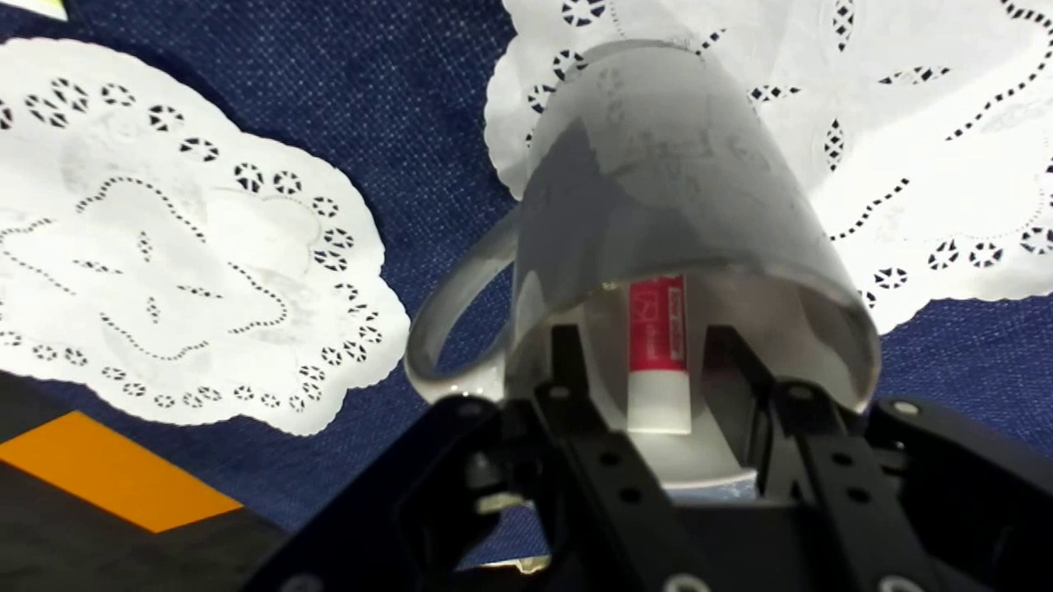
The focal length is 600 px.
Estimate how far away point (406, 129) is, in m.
0.23
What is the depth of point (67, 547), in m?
2.26
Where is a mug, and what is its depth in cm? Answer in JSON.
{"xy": [663, 196], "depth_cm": 12.8}
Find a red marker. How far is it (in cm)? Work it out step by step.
Pixel: (660, 383)
Endpoints: (628, 354), (686, 354)
Span in pixels = 686 − 628 = 58 px
Real span ≈ 1.5 cm
Distance from the camera = focal length × real span / span in pixels = 600 × 1.5 / 58 = 15.5 cm
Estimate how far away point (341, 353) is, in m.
0.32
